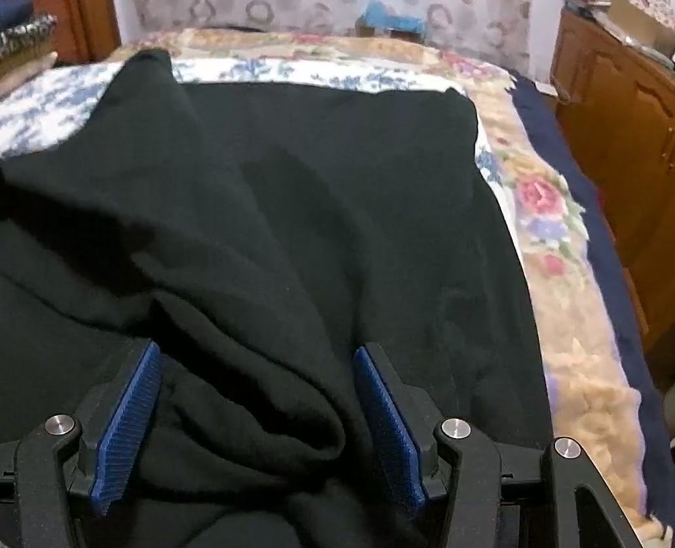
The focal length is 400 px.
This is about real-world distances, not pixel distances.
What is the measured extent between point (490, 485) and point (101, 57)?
5.613 feet

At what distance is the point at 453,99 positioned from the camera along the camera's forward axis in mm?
260

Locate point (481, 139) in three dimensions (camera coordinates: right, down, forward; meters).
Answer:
(0.109, -0.094, 0.272)

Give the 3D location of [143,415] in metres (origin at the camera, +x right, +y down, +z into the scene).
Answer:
(-0.046, 0.036, 0.087)

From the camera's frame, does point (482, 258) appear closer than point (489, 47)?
Yes

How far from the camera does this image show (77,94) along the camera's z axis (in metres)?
0.314

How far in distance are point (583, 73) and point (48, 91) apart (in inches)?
75.58

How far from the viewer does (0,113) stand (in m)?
0.298

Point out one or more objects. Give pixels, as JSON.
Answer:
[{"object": "wooden cabinet", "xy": [660, 150]}]

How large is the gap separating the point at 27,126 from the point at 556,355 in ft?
2.106

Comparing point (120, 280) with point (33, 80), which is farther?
point (33, 80)

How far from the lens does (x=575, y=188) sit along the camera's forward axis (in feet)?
2.404

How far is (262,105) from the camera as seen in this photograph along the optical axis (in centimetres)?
26.0

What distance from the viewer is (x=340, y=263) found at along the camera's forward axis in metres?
0.150

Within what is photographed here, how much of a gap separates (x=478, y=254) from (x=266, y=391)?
0.112 metres

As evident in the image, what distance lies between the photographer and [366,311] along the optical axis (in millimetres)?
136

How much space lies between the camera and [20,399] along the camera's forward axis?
9.8cm

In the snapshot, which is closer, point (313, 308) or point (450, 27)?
point (313, 308)
